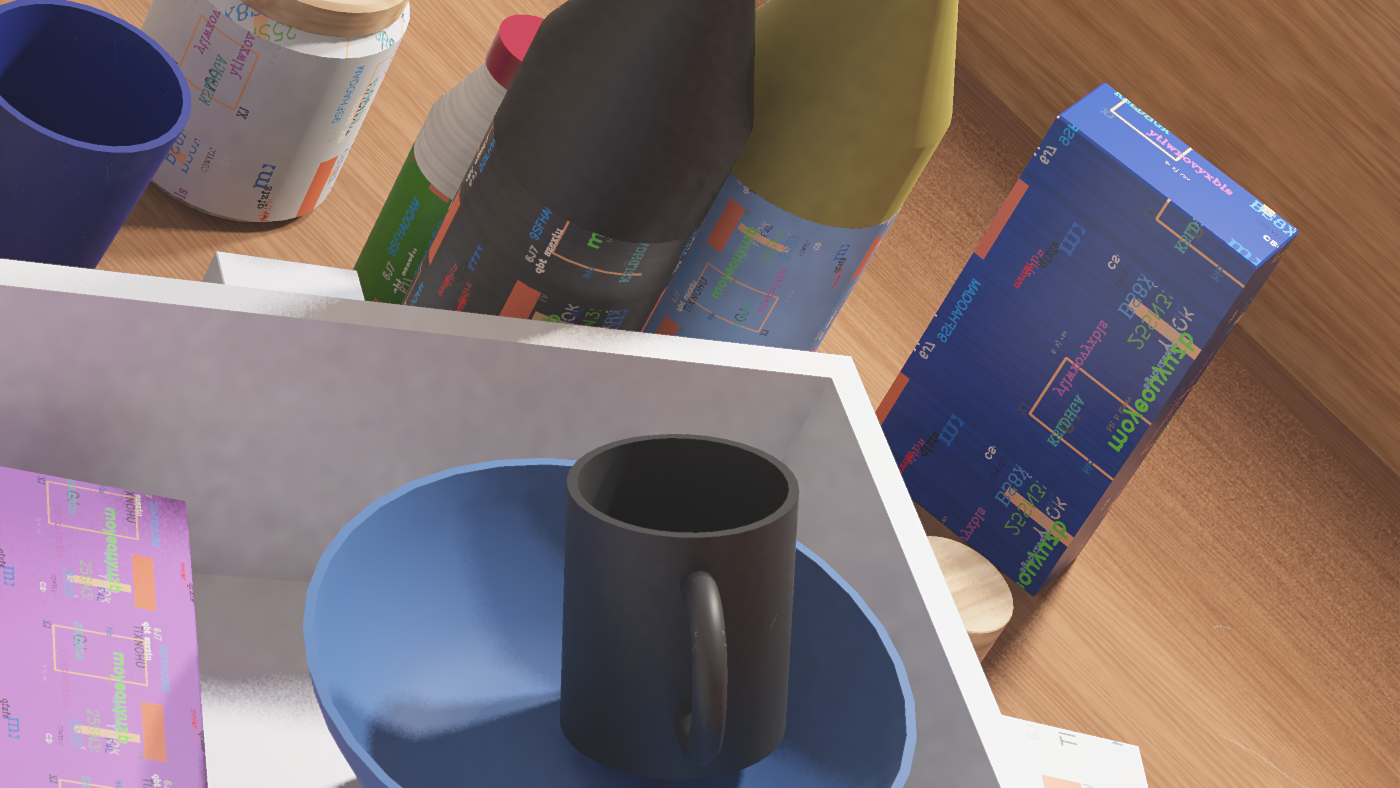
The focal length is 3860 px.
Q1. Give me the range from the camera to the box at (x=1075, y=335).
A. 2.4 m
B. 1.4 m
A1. B

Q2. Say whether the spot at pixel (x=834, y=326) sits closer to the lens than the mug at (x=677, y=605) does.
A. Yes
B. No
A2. B

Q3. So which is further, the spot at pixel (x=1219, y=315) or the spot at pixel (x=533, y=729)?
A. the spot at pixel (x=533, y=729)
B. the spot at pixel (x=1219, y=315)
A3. B

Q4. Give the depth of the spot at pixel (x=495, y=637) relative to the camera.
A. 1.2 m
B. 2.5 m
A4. A

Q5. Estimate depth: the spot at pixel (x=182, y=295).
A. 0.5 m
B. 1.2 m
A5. B

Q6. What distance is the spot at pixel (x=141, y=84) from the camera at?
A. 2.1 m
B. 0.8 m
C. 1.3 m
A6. C

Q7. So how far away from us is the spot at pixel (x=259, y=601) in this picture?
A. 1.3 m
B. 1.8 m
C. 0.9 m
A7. A

